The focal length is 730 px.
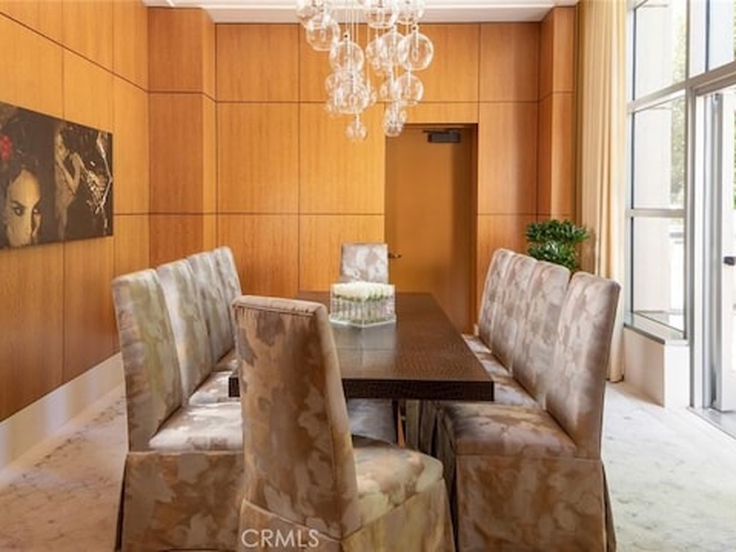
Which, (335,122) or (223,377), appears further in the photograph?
(335,122)

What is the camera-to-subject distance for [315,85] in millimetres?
6866

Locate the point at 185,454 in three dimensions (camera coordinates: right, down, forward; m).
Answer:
(-0.69, 0.67, 2.74)

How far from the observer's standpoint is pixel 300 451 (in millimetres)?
2047

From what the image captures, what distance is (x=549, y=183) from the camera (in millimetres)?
6597

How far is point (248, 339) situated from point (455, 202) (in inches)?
212

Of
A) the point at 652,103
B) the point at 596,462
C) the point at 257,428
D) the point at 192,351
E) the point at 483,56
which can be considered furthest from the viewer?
the point at 483,56

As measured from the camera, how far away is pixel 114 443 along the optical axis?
4233 mm

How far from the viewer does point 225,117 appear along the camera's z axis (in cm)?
686

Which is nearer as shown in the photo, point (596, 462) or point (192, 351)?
point (596, 462)

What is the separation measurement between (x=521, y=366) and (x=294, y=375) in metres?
1.94

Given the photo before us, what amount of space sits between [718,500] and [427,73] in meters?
4.65

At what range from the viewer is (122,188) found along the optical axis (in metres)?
5.81

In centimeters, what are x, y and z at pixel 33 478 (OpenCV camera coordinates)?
(-170, 103, 368)

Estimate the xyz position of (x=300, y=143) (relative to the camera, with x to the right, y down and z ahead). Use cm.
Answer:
(-64, -125, 690)

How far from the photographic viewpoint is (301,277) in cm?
702

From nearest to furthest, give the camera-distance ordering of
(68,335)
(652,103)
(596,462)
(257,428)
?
(257,428) < (596,462) < (68,335) < (652,103)

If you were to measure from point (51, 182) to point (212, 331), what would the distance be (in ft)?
4.69

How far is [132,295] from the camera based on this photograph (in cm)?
273

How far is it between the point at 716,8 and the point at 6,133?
14.3 feet

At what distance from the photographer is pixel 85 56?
4.93 m

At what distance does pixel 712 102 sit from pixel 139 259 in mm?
4545

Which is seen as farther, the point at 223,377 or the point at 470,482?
the point at 223,377
